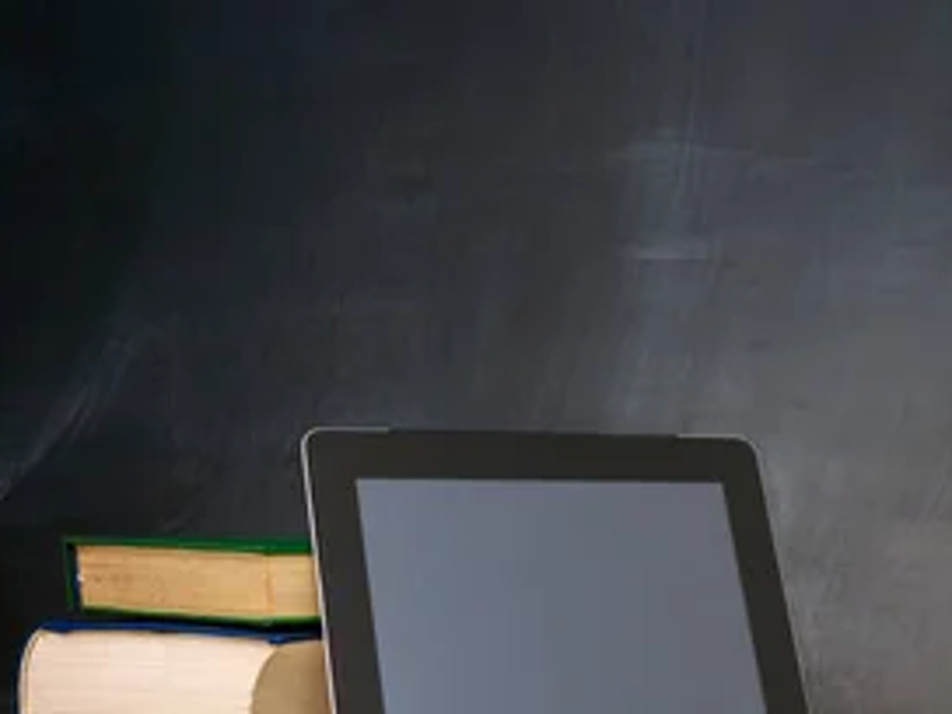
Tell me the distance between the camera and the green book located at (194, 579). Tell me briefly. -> 4.6 ft from the camera.
